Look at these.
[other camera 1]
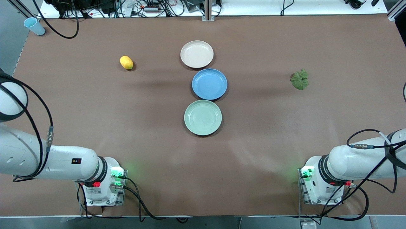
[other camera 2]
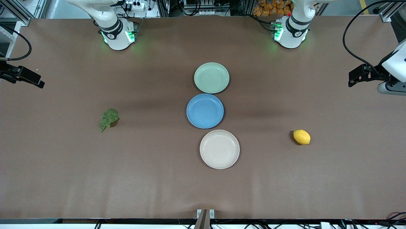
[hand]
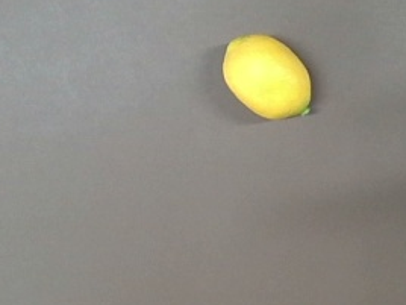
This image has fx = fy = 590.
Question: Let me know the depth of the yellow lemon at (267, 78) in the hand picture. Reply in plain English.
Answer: In camera coordinates, the yellow lemon at (267, 78) in the hand picture has a depth of 502 millimetres.

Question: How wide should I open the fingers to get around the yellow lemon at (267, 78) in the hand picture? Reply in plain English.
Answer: In reality, the yellow lemon at (267, 78) in the hand picture is 77 millimetres wide.

